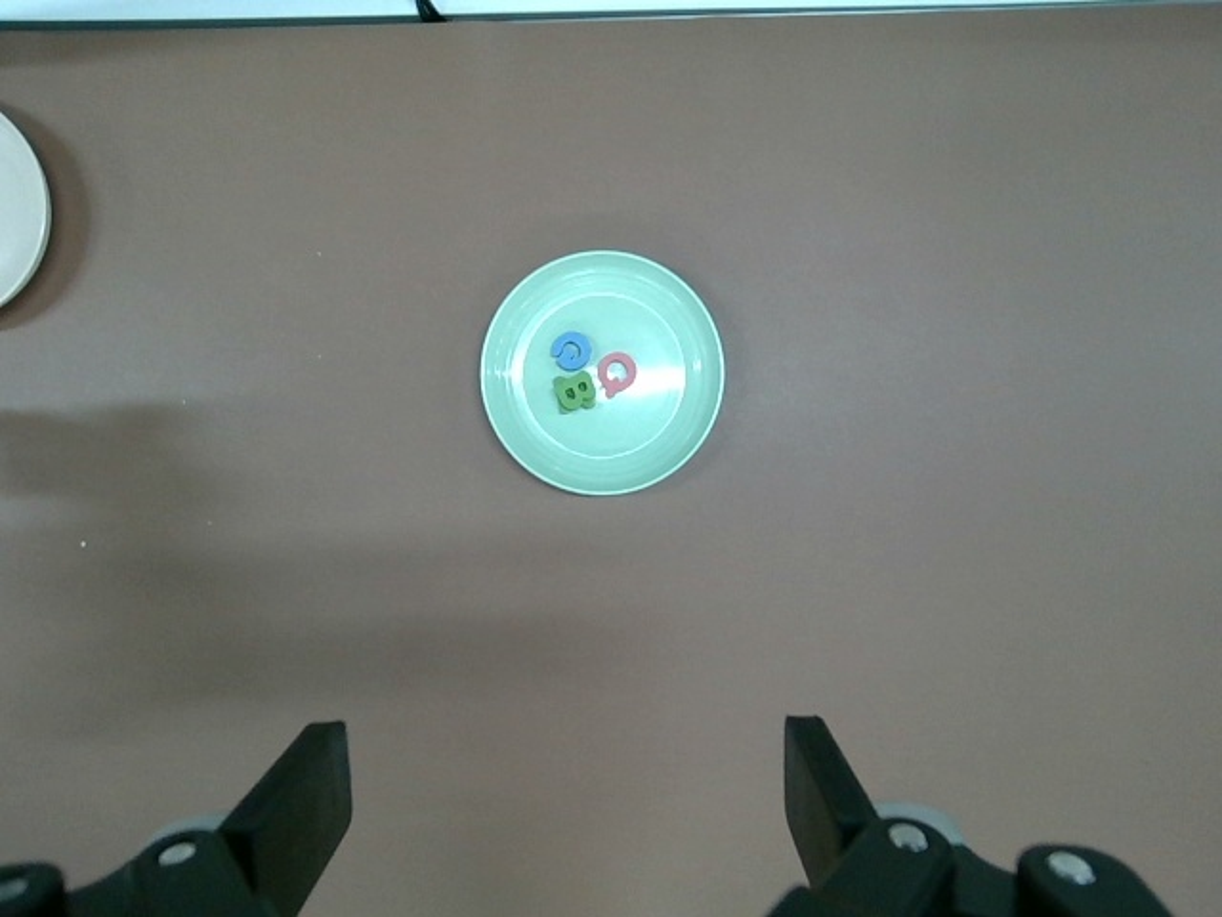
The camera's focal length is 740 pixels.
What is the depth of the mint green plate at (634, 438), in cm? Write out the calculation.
Real span ≈ 19.8 cm
Opposite edges: (602, 251), (602, 493)
Span in pixels = 493 - 251 = 242 px
Depth = focal length * real span / span in pixels = 740 * 19.8 / 242 = 60.5 cm
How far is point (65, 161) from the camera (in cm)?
62.7
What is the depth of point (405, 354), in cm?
62.6
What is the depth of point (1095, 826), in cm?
62.3
